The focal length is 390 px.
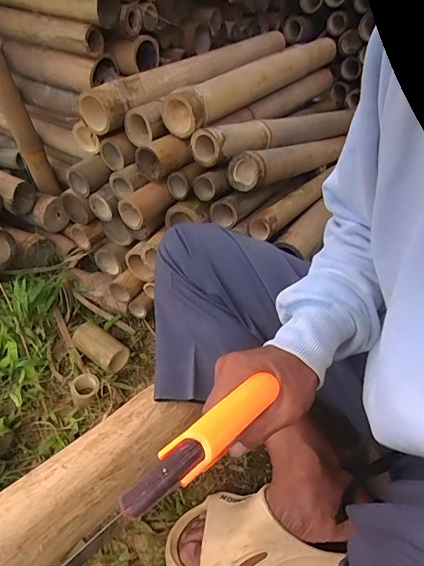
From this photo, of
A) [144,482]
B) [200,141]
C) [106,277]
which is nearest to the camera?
[144,482]

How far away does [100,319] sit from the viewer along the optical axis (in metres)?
0.801

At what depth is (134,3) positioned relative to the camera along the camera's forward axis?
2.218 ft

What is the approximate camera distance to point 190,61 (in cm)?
76.3

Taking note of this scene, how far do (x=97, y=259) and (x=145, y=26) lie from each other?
1.448 ft

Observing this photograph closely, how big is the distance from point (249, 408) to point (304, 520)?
0.722 feet

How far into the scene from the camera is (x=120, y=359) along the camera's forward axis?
0.707m

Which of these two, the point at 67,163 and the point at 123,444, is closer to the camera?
the point at 123,444

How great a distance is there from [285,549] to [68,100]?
851 mm

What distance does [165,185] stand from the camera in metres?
0.639

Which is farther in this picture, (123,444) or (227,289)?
(227,289)

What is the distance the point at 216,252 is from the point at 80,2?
0.474 metres

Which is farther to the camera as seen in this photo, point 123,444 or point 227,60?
point 227,60

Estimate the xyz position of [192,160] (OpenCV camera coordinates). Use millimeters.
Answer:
(-33, -203, 653)

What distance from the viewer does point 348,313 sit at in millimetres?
365

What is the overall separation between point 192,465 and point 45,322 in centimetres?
58.1

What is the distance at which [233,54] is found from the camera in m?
0.853

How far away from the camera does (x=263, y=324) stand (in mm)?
495

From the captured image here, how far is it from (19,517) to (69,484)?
5.1 cm

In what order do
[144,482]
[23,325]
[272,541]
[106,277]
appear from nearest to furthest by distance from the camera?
[144,482] → [272,541] → [23,325] → [106,277]

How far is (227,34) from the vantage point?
0.991 metres

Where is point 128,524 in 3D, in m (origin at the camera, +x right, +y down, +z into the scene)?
(-0.111, 0.319, 0.517)

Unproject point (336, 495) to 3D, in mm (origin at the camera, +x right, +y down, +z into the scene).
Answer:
(138, 236, 435)
